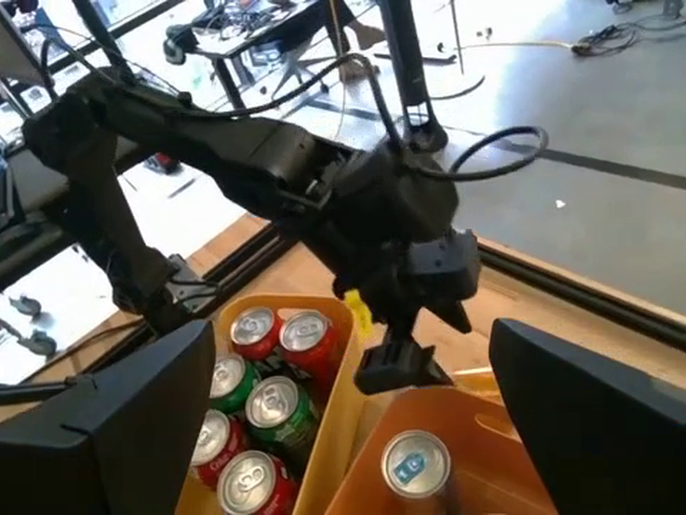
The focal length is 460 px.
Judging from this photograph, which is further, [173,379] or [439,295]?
[439,295]

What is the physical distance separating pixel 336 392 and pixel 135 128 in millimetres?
301

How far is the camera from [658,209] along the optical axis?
5.696ft

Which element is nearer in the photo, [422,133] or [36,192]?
[36,192]

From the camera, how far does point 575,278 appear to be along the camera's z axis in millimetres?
579

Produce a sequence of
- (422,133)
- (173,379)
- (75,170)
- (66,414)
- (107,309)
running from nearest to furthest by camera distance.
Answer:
(66,414)
(173,379)
(75,170)
(107,309)
(422,133)

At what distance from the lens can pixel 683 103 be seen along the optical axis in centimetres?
210.9

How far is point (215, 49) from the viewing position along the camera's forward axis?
8.002 feet

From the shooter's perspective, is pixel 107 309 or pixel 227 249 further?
pixel 107 309

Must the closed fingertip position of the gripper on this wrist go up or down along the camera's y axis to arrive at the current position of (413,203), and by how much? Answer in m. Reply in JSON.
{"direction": "up", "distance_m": 0.056}

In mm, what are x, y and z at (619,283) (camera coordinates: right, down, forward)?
(904, 87, 1567)

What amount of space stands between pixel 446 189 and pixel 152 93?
0.26m

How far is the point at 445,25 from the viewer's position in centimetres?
364.6

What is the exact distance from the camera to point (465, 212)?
205.5cm

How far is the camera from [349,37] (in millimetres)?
3527

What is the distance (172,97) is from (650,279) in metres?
1.63

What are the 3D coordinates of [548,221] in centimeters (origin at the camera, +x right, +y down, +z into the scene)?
(80.3, -14.4, 187.0)

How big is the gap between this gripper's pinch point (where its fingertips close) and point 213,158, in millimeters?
295

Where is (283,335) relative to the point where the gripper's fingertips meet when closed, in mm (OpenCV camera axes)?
(-69, 66, 393)

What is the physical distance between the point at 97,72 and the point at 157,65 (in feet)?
9.85

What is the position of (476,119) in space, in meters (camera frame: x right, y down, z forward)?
(0.724, -0.752, 2.570)

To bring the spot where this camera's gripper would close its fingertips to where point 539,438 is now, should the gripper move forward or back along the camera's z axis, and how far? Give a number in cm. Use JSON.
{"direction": "back", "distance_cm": 2.0}

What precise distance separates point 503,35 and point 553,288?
3.17 meters

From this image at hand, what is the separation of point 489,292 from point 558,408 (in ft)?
1.83

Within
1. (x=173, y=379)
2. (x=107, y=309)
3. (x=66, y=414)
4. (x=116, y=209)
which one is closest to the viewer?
(x=66, y=414)

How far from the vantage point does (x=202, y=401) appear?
0.310 ft

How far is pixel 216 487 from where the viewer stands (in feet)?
1.39
